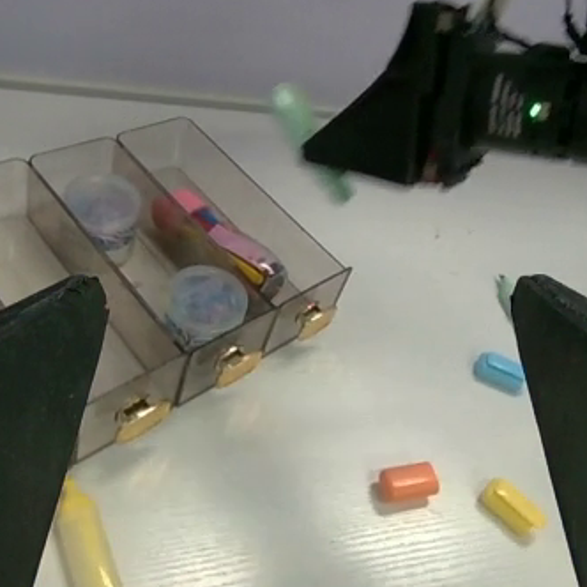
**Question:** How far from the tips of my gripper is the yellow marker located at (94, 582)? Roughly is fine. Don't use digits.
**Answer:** Thirty-three centimetres.

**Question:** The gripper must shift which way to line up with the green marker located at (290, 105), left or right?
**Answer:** Left.

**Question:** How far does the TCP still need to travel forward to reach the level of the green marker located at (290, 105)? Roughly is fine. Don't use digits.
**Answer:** Twenty-four centimetres.

